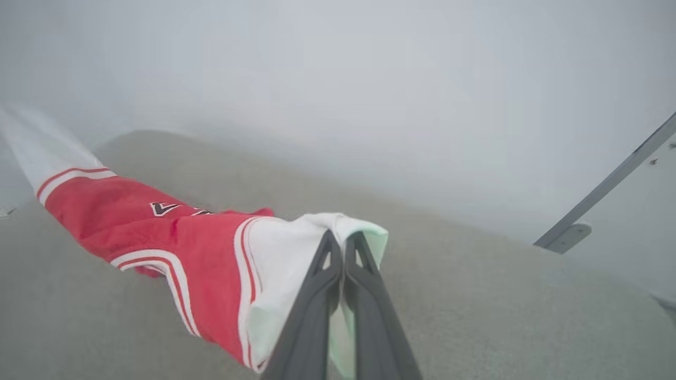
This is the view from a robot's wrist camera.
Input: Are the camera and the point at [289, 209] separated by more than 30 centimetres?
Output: yes
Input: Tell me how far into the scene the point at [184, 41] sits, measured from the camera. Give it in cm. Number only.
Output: 54.1
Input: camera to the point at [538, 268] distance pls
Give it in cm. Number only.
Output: 34.3
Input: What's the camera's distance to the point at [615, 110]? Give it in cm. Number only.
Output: 35.3
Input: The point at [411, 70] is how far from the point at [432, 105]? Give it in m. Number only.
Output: 0.071
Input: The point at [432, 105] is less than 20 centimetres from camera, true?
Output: no
